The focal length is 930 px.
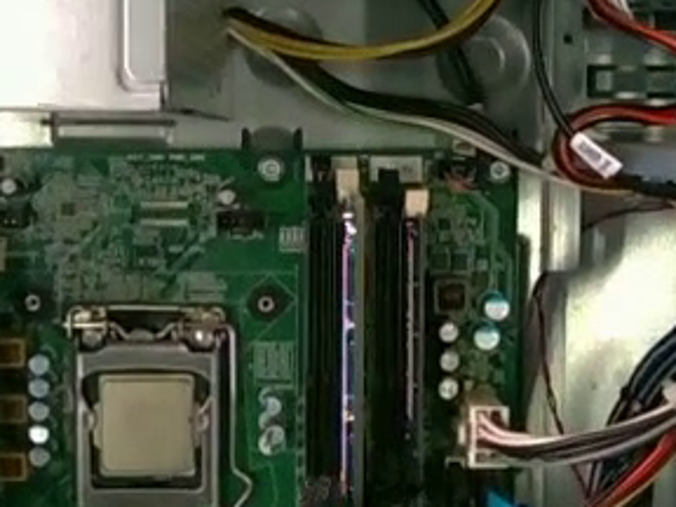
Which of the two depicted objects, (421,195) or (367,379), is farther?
(367,379)

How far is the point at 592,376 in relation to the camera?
32.2cm

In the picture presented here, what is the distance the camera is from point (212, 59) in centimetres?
24.0

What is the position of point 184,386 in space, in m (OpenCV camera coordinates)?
(-0.048, 0.041, 0.296)

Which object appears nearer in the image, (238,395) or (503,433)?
(503,433)

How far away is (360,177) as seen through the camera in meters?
0.292

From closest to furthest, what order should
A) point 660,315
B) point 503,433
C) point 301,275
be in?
point 503,433 < point 301,275 < point 660,315

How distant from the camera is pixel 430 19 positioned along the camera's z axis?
30.0 cm

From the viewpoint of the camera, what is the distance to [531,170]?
0.289 meters

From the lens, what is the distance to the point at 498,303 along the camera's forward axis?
0.296 m

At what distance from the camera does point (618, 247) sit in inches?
12.47

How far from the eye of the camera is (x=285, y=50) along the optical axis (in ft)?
0.895

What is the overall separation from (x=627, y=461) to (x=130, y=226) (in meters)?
0.162

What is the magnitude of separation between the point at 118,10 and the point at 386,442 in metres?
0.188

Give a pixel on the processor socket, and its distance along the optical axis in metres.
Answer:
[149,428], 0.297 metres

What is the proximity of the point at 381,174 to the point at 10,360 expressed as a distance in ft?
0.424

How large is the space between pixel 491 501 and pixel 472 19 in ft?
0.461

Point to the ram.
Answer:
[350, 332]

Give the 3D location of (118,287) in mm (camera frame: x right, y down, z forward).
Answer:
(-70, 11, 297)
